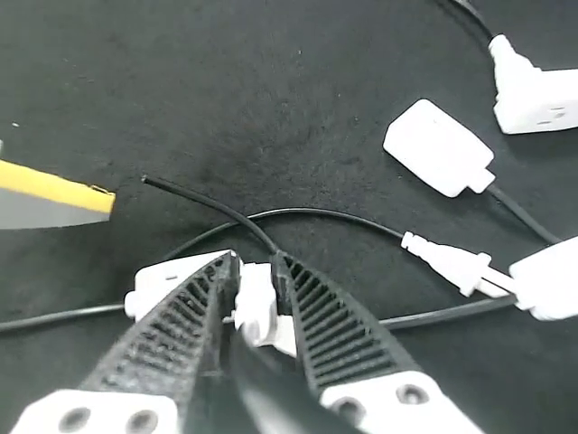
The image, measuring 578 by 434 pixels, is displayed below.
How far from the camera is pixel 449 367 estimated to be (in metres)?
0.19

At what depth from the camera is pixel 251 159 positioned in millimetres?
237

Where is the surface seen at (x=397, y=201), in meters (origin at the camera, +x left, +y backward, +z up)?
(-0.061, -0.221, 0.005)

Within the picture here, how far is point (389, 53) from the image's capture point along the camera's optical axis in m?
0.26

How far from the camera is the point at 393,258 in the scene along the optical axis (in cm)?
20.9

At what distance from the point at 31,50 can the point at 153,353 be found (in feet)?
0.92

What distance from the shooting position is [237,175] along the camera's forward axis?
0.764 feet

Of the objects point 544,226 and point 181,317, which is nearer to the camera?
point 181,317

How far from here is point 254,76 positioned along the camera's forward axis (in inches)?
10.29

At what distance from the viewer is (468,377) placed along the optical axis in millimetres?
185

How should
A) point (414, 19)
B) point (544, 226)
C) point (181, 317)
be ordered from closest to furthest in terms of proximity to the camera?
point (181, 317), point (544, 226), point (414, 19)

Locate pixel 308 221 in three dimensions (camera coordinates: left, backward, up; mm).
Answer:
(-13, -219, -6)

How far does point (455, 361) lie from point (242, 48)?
0.726 ft

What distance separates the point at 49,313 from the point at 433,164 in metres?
0.21

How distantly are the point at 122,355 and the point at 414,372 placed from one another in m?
0.06

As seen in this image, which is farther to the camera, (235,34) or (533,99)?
(235,34)

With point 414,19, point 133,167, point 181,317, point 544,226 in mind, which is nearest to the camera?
point 181,317

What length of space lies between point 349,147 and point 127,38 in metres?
0.17

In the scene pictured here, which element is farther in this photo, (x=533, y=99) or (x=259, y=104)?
(x=259, y=104)

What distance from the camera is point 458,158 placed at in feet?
0.68

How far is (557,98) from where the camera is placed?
8.41 inches

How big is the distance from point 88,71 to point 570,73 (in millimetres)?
285

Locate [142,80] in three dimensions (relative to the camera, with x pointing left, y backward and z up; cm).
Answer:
(9.1, -26.5, 8.3)
